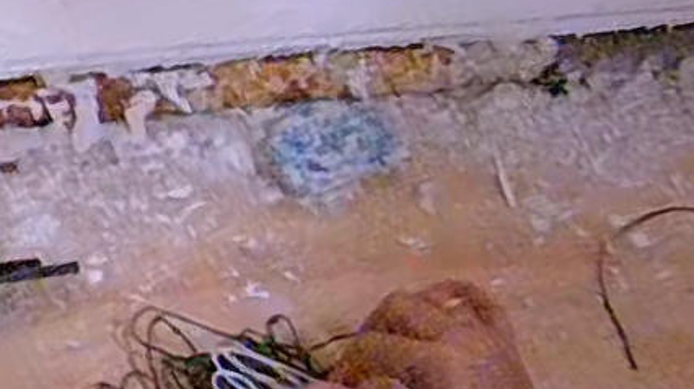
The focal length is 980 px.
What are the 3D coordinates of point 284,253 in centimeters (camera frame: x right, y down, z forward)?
(-3.8, 3.5, 59.9)

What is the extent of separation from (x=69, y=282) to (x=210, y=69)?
17.6 cm

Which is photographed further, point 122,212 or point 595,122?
point 595,122

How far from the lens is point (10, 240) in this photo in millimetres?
584

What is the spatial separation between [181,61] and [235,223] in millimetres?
115

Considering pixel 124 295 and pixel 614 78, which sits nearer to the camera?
pixel 124 295

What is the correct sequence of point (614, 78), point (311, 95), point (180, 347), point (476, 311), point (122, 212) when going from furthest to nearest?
point (614, 78) → point (311, 95) → point (122, 212) → point (180, 347) → point (476, 311)

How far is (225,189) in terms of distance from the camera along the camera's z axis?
2.081ft

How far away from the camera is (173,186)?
2.074 feet

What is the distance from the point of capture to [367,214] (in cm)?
62.4

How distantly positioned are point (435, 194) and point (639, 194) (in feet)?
0.47

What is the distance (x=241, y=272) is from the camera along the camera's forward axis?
1.920ft

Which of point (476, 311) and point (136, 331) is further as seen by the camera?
point (136, 331)

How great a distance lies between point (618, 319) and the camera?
59.2cm

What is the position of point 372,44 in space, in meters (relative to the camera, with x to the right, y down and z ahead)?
(0.017, -0.102, 0.663)

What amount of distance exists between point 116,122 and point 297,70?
4.99 inches

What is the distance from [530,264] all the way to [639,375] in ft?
0.30

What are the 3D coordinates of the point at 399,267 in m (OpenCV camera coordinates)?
(0.032, 0.044, 0.598)

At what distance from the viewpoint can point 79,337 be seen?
537 millimetres

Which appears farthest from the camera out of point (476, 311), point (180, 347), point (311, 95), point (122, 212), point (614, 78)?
point (614, 78)

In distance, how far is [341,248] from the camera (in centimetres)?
60.5

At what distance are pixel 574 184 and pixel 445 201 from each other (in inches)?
3.81

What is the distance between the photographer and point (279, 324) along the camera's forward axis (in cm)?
55.8
